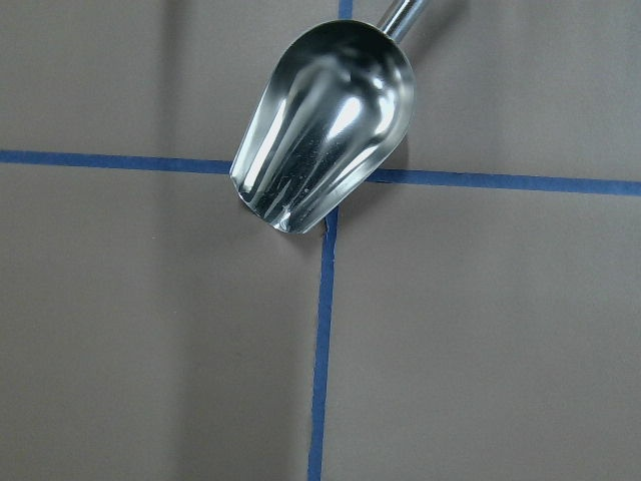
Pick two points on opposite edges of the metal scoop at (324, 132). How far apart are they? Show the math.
True size: about 14.7 cm
Edge pixels: (279, 228), (374, 28)
Size in the image = sqrt((374 - 279)^2 + (228 - 28)^2) = 221 px
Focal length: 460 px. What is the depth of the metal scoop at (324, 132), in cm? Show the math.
Distance from the camera = focal length * true size / size in the image = 460 * 14.7 / 221 = 30.6 cm
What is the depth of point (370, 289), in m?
0.34
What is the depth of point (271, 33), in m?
0.35
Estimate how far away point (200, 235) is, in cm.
34.8
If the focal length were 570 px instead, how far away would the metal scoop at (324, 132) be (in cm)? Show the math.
Distance from the camera = focal length * true size / size in the image = 570 * 14.7 / 221 = 37.9 cm
